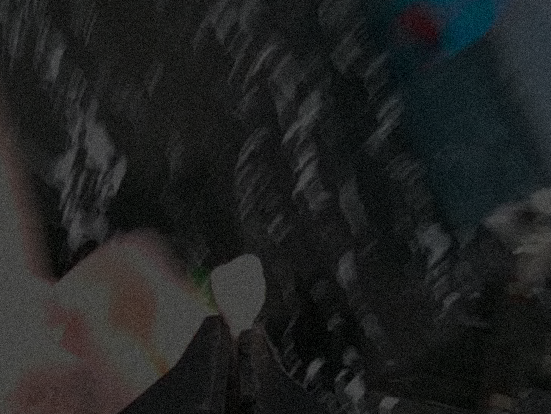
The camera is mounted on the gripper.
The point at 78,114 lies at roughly 18.7 inches from the camera.
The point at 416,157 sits 26.2 inches from the camera.
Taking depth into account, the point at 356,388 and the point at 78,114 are 13.4 inches apart.
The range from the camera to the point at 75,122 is 18.6 inches.
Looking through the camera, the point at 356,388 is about 21.1 inches away.
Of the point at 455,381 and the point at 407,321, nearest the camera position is the point at 455,381.
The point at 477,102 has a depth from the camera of 29.5 inches.
